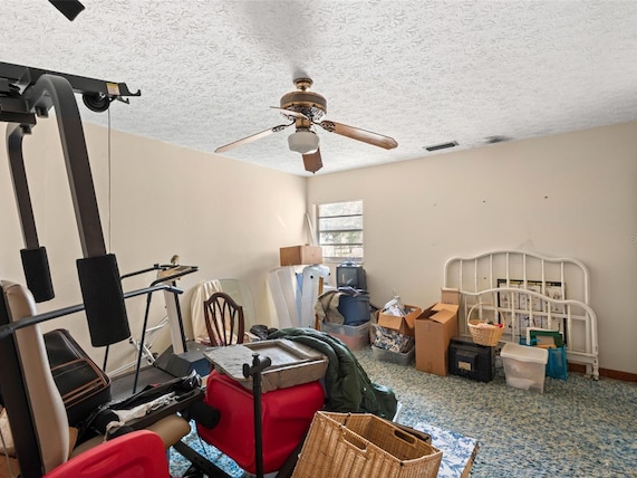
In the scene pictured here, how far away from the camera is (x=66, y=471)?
910 mm

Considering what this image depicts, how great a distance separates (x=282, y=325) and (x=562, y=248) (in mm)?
3274

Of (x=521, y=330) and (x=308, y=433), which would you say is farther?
(x=521, y=330)

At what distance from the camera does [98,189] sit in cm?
286

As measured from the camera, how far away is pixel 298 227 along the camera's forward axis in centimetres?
510

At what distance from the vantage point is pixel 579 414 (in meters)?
2.53

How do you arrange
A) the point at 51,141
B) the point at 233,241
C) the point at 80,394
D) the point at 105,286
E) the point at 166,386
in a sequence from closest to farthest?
the point at 105,286
the point at 80,394
the point at 166,386
the point at 51,141
the point at 233,241

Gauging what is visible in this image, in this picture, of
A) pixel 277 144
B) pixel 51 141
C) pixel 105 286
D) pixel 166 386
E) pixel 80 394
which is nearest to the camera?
pixel 105 286

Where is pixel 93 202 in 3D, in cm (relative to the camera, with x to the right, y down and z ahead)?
(-58, -9, 83)

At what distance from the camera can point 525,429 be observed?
7.77 ft

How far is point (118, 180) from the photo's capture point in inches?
118

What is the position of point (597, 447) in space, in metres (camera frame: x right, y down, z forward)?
(1.82, 1.36, 2.15)

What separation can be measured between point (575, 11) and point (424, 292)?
315cm

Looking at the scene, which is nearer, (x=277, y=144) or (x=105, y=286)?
(x=105, y=286)

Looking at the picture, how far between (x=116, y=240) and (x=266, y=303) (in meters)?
2.07

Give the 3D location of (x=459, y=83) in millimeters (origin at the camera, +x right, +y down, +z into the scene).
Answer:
(939, -1042, 2193)

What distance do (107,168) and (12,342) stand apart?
2485 mm

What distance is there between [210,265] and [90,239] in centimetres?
309

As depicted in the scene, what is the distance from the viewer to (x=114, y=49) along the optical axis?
1709 millimetres

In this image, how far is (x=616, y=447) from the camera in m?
2.15

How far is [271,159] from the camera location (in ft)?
13.3

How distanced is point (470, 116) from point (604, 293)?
214 cm
